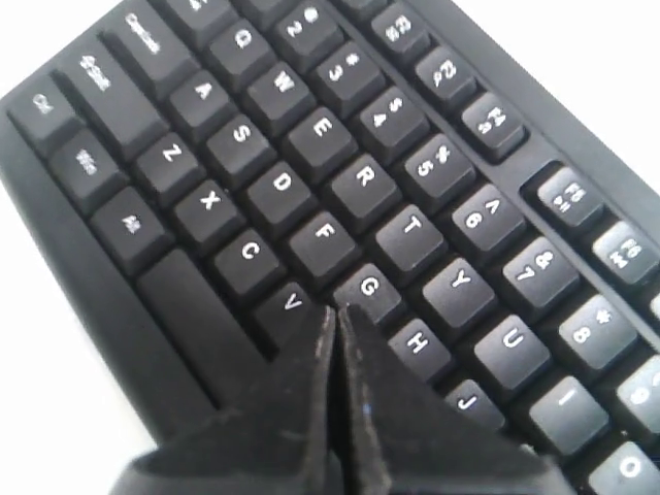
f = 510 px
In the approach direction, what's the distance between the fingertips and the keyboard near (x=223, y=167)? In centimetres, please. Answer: Roughly 4.2 centimetres.
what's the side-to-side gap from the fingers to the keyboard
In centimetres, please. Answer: Left: 3.1 centimetres.
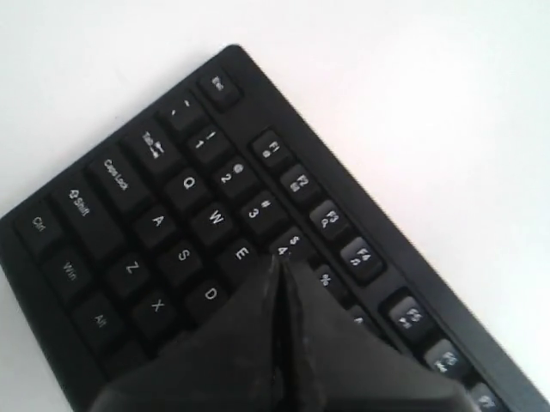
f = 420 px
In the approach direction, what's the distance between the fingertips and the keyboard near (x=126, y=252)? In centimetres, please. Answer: Roughly 5.3 centimetres.
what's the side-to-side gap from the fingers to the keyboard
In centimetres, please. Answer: Left: 6.1 centimetres.
